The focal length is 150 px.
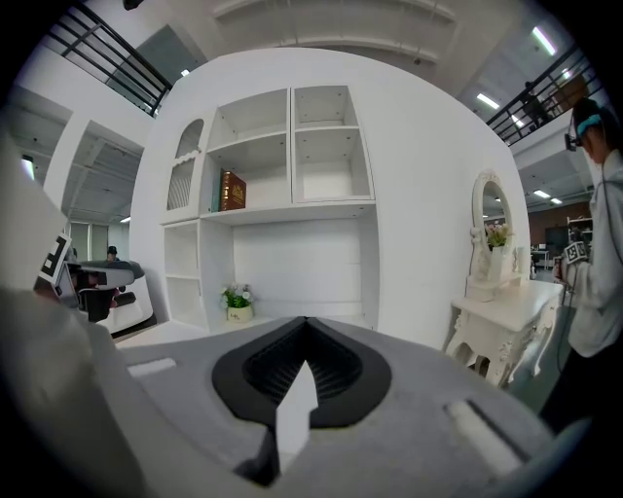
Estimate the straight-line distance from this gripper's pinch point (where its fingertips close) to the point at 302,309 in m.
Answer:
0.681

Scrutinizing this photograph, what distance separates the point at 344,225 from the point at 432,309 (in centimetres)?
72.1

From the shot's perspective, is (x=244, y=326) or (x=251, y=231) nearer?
(x=244, y=326)

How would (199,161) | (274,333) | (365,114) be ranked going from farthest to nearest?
(365,114)
(199,161)
(274,333)

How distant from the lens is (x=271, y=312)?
0.743m

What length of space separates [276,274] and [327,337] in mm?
700

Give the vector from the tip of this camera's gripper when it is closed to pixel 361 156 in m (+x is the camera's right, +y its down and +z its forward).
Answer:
(0.214, -0.412, 0.400)

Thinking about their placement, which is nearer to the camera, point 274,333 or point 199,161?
point 274,333

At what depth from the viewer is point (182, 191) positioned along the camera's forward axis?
21.40 inches

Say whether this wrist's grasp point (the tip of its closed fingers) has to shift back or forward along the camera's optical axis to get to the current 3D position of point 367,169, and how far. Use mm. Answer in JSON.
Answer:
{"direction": "forward", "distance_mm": 363}

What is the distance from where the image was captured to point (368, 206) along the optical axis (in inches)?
19.55

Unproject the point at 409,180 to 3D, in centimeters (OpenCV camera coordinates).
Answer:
(52.6, -35.2, 64.6)

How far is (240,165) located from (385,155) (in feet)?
2.504

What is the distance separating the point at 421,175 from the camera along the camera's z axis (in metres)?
0.653

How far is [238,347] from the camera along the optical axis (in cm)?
6.3

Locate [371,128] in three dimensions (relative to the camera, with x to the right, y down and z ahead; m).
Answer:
(0.343, -0.653, 0.645)

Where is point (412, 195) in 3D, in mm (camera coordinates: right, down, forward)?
(537, -273, 650)

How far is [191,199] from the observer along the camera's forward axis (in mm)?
518

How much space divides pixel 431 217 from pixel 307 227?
2.262 ft

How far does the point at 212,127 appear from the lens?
535 millimetres

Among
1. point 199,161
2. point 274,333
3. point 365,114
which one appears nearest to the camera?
point 274,333

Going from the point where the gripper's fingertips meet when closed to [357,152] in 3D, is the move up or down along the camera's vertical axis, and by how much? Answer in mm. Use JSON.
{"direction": "up", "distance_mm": 455}

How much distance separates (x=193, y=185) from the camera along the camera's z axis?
0.519 meters

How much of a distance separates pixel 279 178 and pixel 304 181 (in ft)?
0.442

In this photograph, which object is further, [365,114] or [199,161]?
[365,114]

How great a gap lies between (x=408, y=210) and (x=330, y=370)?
80.2cm

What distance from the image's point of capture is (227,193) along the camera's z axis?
23.87 inches
